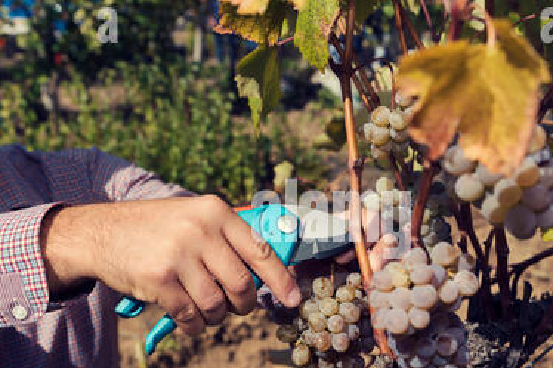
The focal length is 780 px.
(1) Determine whether the pruning shears located at x=281, y=237 is wider than 13cm.
A) No B) Yes
Solution: A)
(2) The blue shear handle located at x=266, y=232 length?
A) 8.0cm B) 15.8cm
Solution: B)
(3) Distance of the bunch of green grapes located at x=333, y=351 from the lens?
A) 62.2cm B) 135.8cm C) 28.5cm D) 13.1cm
Solution: A)
(4) the depth at the pruning shears located at x=281, y=237?
A) 93.3cm B) 62.8cm
Solution: B)
